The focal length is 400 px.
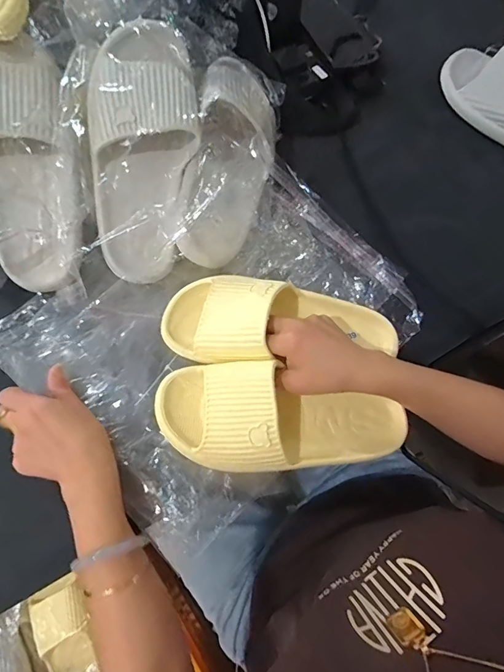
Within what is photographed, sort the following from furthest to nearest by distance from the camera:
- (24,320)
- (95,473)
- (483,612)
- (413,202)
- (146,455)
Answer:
(413,202) → (24,320) → (146,455) → (95,473) → (483,612)

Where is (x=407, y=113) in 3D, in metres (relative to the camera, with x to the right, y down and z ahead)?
(0.225, -0.324, 0.581)

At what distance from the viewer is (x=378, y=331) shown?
43.6 cm

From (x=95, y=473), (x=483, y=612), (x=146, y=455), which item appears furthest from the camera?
(x=146, y=455)

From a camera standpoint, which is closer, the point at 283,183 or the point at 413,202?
the point at 283,183

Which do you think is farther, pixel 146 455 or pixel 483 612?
pixel 146 455

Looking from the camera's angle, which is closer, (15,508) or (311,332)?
(311,332)

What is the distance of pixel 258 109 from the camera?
18.17 inches

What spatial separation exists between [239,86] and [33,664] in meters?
0.989

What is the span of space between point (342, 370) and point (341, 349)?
2.0 centimetres

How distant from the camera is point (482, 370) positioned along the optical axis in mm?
1226

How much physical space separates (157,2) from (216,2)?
0.390ft

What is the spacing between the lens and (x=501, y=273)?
542 mm

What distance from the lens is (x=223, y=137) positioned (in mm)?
446

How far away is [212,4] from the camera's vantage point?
52.8 centimetres

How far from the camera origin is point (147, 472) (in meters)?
0.399

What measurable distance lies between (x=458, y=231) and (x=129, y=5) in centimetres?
49.1

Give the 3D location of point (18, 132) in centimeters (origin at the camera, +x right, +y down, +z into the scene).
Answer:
(-24.0, -20.9, 41.0)

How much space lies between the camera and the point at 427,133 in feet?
1.881

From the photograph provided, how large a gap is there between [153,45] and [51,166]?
0.166 m

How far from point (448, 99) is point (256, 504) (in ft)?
2.196

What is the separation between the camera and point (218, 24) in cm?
54.0

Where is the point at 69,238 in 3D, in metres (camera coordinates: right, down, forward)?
(-0.201, -0.107, 0.441)
